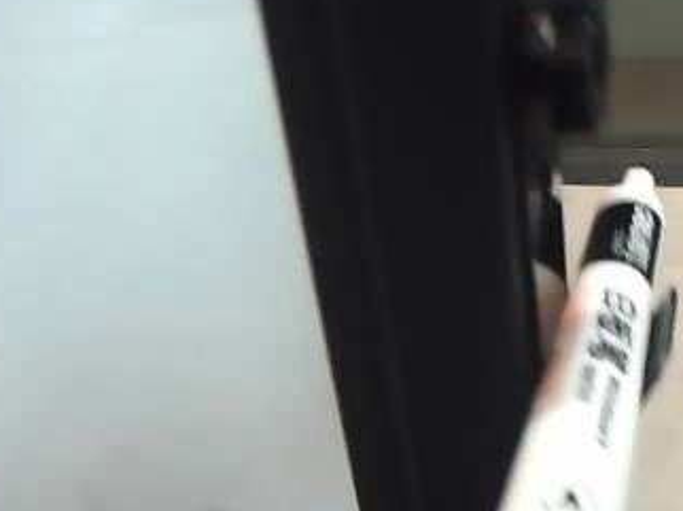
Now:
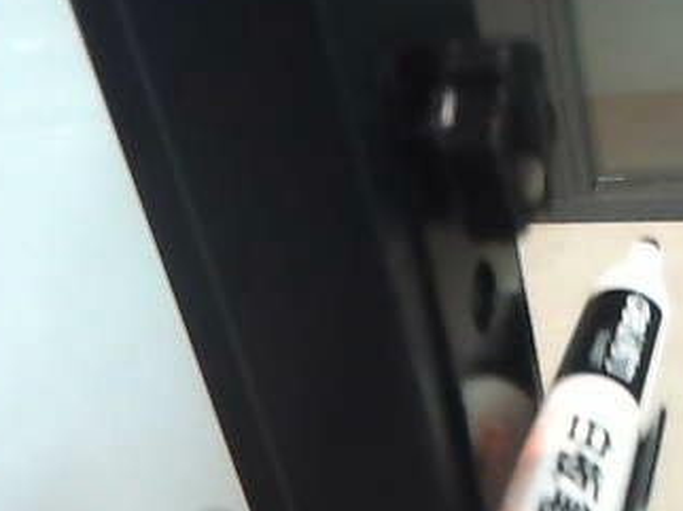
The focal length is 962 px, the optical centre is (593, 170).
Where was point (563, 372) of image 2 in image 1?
[588, 260]
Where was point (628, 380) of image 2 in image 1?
[643, 268]
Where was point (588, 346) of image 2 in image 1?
[609, 241]
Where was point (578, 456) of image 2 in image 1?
[613, 317]
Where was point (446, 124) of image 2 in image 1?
[548, 42]
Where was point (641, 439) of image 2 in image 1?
[654, 315]
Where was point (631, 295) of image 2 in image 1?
[637, 205]
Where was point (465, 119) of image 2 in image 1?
[562, 40]
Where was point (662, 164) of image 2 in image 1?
hidden
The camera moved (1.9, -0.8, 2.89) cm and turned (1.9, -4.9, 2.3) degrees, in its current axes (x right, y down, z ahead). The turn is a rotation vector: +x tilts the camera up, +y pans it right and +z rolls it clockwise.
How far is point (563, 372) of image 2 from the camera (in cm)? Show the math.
Match in image 1: (588, 260)
Lens distortion: small
Corrected for the turn = (588, 260) rotated by (-1.9, 4.9, -2.3) degrees = (675, 291)
Disparity in x = 675 - 563 = 112 px
Pixels from centre = 675 - 593 = 82 px
Depth = (focal length * move right - pixels from centre * move ahead) / disparity = (962 * 1.9 - 82 * 2.89) / 112 = (1827.8 - 236.98) / 112 = 1590.82 / 112 = 14.2 cm
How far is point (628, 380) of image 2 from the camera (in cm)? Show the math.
Match in image 1: (643, 268)
Lens distortion: small
Corrected for the turn = (643, 268) rotated by (-1.9, 4.9, -2.3) degrees = (731, 298)
Disparity in x = 731 - 628 = 103 px
Pixels from centre = 731 - 593 = 138 px
Depth = (focal length * move right - pixels from centre * move ahead) / disparity = (962 * 1.9 - 138 * 2.89) / 103 = (1827.8 - 398.82) / 103 = 1428.98 / 103 = 13.9 cm
